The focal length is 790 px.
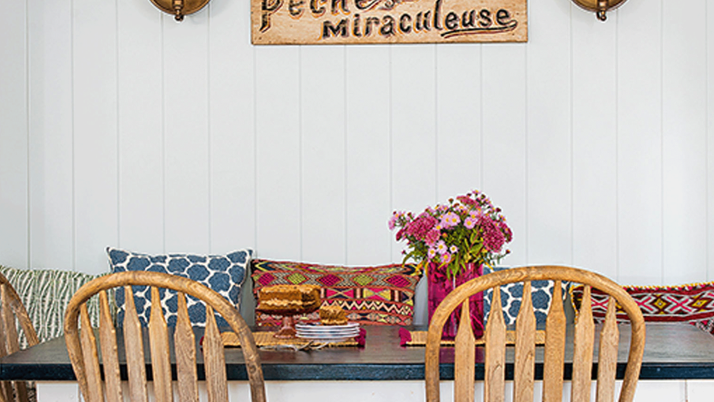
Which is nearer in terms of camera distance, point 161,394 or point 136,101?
point 161,394

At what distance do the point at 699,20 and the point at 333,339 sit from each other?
6.94 ft

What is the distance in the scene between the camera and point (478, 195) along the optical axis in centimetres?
274

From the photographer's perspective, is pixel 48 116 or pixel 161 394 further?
pixel 48 116

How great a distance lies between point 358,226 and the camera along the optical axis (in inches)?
123

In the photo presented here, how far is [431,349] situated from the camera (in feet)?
4.87

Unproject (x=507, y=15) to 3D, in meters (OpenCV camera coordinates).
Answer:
(0.59, -0.72, 3.10)

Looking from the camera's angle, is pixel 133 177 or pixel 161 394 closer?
pixel 161 394

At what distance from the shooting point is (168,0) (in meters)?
3.03

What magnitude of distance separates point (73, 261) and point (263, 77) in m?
1.04

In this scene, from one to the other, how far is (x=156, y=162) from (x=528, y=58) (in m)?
1.52

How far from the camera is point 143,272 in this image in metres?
1.43

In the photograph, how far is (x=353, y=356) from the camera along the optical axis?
1731 mm

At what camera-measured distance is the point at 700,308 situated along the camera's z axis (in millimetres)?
2821

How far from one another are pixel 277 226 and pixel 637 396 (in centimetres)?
176

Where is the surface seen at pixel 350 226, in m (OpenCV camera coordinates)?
(-0.03, 0.10, 3.12)

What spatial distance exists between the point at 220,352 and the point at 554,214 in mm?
1929

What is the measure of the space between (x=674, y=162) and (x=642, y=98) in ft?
0.93

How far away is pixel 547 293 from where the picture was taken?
2.81 m

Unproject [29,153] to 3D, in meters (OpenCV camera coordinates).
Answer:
(-1.28, -0.19, 3.12)

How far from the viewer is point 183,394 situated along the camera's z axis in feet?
4.96
